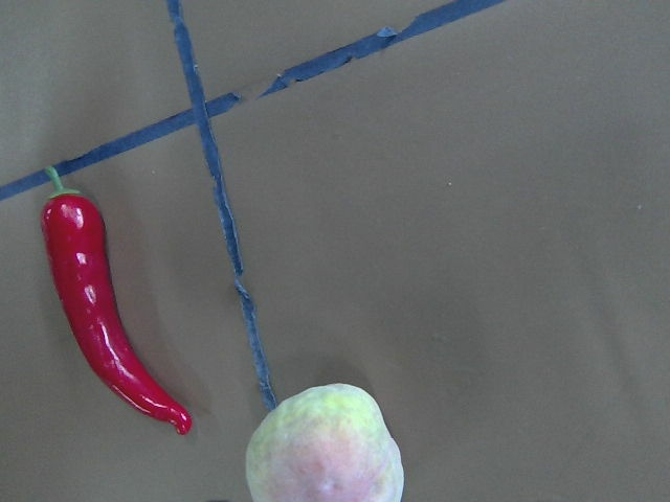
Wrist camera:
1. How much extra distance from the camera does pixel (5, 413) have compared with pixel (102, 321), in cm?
about 5.3 cm
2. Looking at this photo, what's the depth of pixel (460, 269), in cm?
about 25.9 cm
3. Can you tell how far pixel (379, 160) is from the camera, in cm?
about 27.1 cm
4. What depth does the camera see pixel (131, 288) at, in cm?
about 32.4 cm
